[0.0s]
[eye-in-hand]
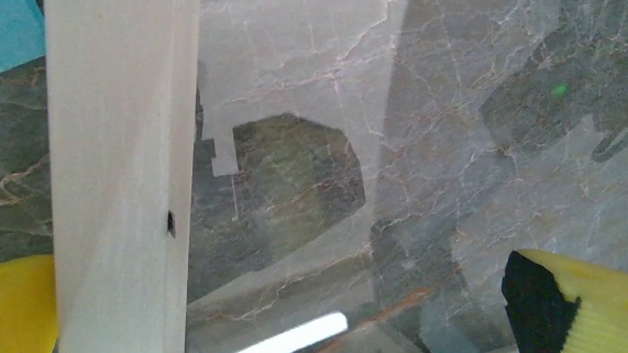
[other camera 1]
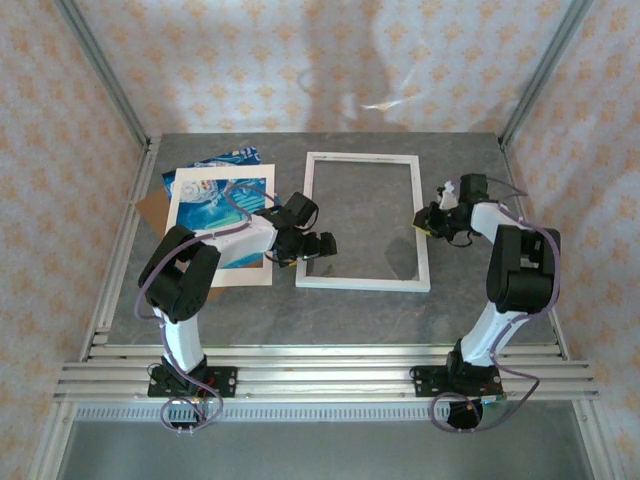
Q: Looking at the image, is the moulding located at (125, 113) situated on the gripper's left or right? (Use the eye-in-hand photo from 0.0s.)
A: left
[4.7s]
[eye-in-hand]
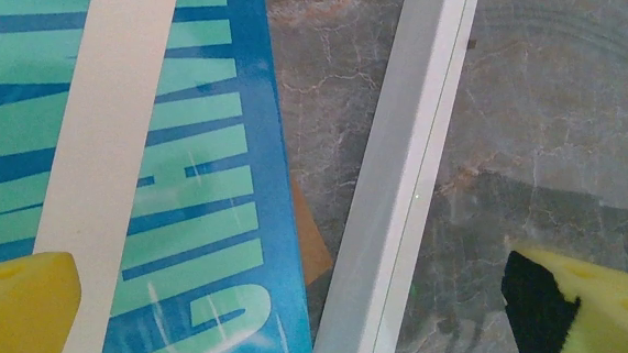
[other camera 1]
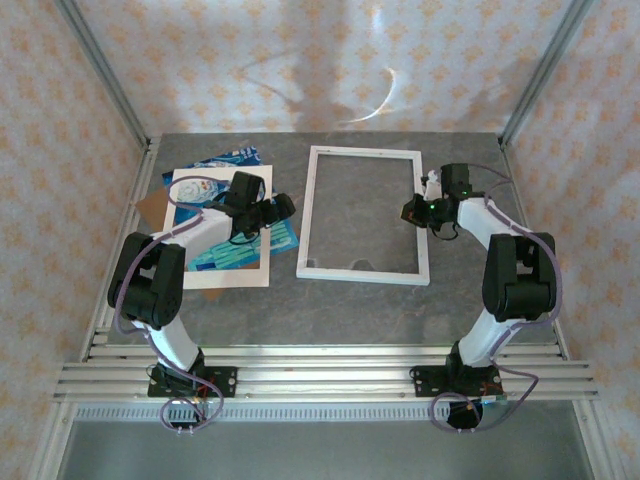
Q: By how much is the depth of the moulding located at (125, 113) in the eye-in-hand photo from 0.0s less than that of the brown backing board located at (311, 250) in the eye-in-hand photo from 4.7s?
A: 107 mm
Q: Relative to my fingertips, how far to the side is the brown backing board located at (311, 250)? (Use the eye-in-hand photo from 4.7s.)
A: right: 9 mm
